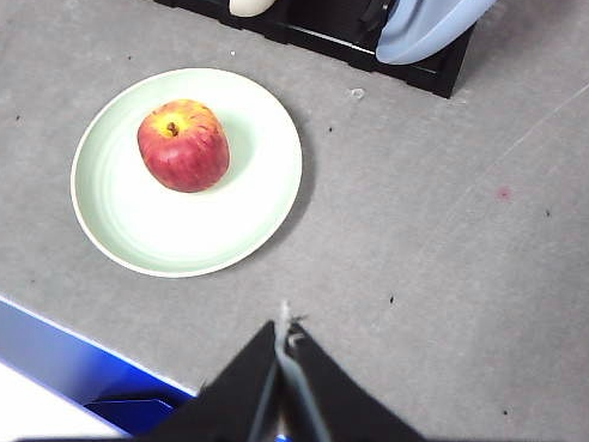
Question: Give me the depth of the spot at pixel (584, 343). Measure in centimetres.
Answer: 41.0

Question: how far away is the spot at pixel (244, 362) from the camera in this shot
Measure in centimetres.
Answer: 10.4

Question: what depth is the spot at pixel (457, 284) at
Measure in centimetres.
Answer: 43.2

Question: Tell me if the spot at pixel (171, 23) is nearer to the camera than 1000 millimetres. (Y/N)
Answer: Y

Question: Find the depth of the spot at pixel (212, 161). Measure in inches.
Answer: 17.0

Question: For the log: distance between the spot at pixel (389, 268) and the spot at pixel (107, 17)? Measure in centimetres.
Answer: 38.4

